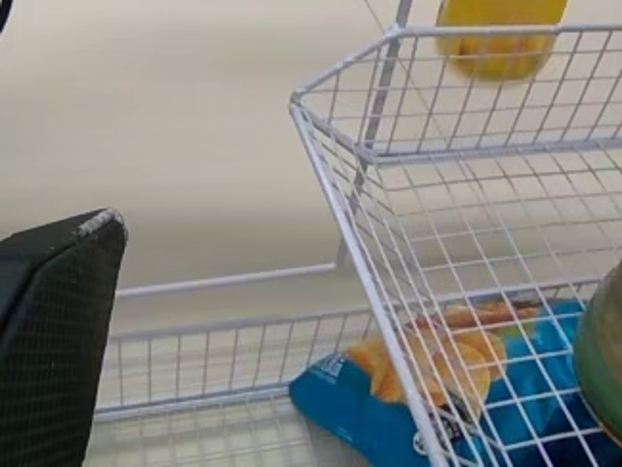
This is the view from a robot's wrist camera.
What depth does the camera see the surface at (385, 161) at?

10.7 inches.

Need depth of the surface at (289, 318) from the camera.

Its depth is about 12.9 inches.

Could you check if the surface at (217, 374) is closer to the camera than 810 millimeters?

Yep.

